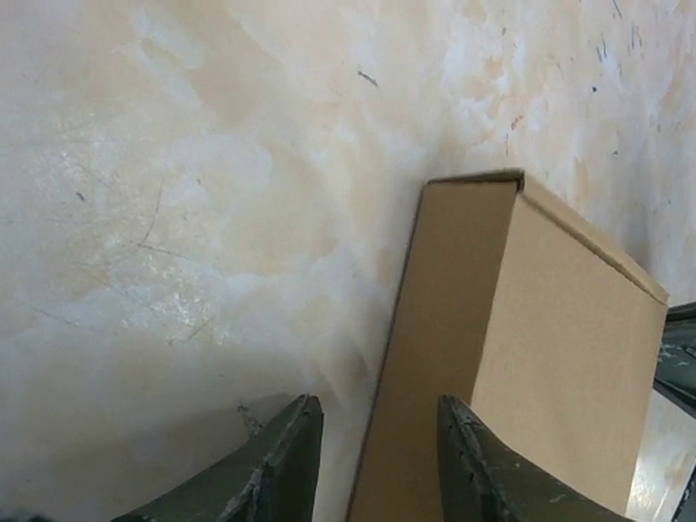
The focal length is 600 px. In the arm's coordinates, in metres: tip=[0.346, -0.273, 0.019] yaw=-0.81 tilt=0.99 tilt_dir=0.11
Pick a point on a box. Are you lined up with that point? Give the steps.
Box: at (529, 306)
Going straight down, the gripper lands at: (332, 400)
Offset right in the picture ≈ 0.046 m
Offset up in the picture ≈ 0.024 m
Picture right, in the arm's axes = (cos(yaw), sin(yaw)) = (cos(-0.81), sin(-0.81)) = (0.689, -0.724)
Picture up, in the arm's axes = (-sin(yaw), cos(yaw)) = (0.724, 0.689)
Move = offset right × picture right + offset up × picture up = 0.046 × (0.689, -0.724) + 0.024 × (0.724, 0.689) = (0.049, -0.017) m
Goal = tip + move = (0.346, -0.273) + (0.049, -0.017) = (0.395, -0.290) m
Length of the move = √(0.049² + (-0.017)²) = 0.052 m
Lined up (within 0.02 m)? 0.052 ≥ 0.02, so no
